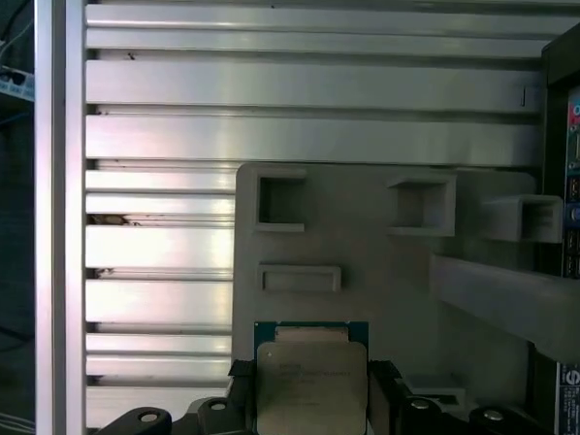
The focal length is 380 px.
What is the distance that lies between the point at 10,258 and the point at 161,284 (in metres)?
1.080

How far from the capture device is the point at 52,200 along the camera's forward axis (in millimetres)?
275

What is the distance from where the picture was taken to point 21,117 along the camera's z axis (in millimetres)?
1068

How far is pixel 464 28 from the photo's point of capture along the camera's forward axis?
0.925ft

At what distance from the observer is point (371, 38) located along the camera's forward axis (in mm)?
281

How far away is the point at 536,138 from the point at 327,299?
0.195m

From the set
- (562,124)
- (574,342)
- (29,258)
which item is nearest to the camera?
(574,342)

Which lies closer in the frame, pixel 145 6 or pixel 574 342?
pixel 574 342

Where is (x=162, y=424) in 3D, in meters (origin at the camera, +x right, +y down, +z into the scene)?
(-0.032, 0.053, 0.095)

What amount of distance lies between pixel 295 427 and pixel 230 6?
273mm

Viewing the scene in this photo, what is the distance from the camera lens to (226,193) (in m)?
0.279

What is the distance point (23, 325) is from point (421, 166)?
48.68 inches

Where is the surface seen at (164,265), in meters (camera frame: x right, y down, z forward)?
(-0.092, 0.035, 0.278)

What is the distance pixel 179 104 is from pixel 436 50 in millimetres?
191

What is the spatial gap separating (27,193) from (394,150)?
45.39 inches

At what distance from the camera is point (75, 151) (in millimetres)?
276

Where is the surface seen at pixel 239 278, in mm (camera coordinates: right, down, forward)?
(-36, 43, 272)

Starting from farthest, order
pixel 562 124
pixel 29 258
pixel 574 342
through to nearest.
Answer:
pixel 29 258
pixel 562 124
pixel 574 342

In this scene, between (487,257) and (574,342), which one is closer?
(574,342)

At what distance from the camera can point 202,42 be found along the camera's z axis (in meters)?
0.279

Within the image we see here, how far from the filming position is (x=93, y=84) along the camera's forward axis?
277mm

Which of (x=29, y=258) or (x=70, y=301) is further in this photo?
(x=29, y=258)

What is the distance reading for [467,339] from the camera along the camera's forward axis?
10.86 inches
